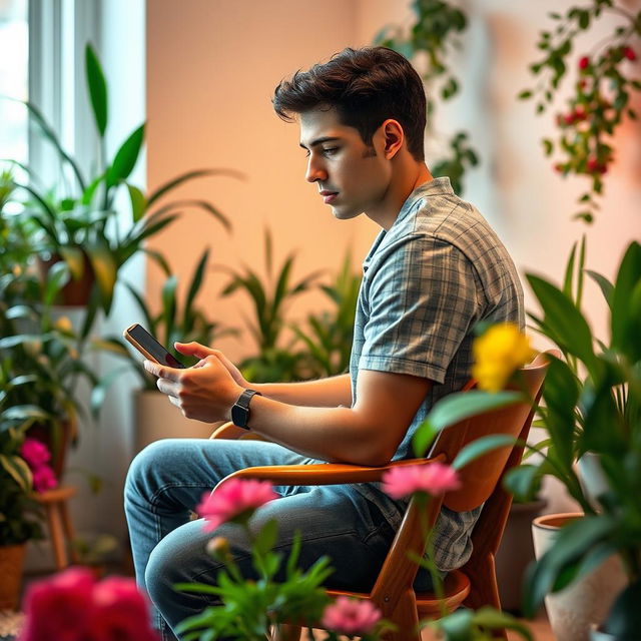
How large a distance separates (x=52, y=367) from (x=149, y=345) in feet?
5.01

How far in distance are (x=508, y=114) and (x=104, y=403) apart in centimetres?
185

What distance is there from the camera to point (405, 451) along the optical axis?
1.70 meters

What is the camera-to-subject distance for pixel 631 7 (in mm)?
2686

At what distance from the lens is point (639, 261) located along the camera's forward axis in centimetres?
153

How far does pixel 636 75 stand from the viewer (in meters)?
2.68

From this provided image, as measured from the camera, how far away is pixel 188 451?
6.45 feet

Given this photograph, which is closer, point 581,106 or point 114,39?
point 581,106

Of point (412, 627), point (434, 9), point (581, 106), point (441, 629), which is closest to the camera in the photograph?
point (441, 629)

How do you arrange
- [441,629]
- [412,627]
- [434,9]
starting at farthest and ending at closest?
[434,9]
[412,627]
[441,629]

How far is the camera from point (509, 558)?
115 inches

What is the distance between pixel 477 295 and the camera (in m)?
1.63

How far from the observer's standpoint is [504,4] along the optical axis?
3232 mm

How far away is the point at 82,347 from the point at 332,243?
3.79 ft

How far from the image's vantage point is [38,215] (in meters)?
3.33

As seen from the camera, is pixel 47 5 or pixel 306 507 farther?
pixel 47 5

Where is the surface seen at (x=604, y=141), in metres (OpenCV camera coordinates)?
(0.82, -0.52, 2.82)

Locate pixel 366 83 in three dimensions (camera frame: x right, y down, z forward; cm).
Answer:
(8, -42, 174)

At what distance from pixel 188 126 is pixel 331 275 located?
0.84 meters

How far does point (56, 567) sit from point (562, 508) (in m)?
1.72

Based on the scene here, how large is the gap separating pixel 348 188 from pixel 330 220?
89.1 inches

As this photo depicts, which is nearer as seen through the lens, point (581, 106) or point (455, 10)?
point (581, 106)

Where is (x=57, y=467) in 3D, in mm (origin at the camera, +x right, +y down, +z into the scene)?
(-884, 493, 3275)
